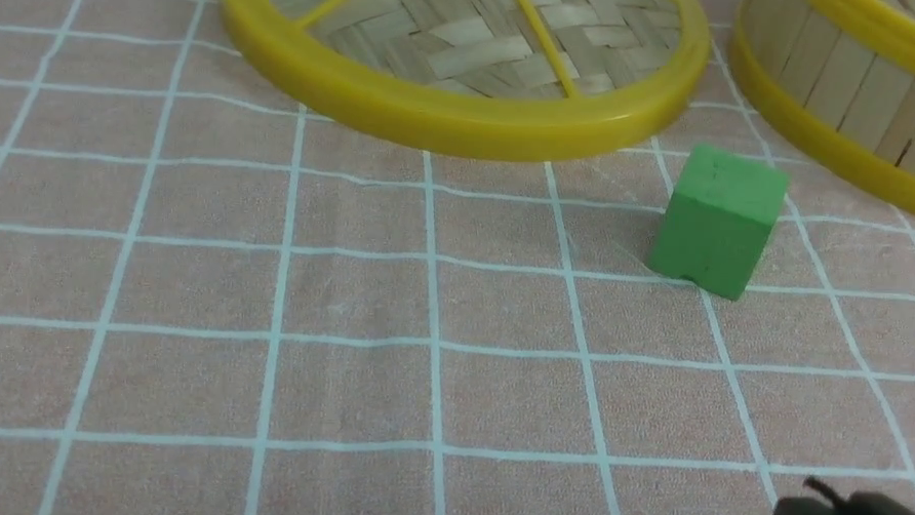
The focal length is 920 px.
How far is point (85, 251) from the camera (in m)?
0.288
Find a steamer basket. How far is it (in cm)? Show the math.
Pixel: (481, 54)
Opposite edges: (245, 55), (707, 55)
Size in pixels = 707 − 245 = 462 px
True size ≈ 20.0 cm
Depth = focal length × true size / size in pixels = 920 × 20.0 / 462 = 39.8 cm
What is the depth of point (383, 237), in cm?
31.6
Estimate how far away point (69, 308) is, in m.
0.271
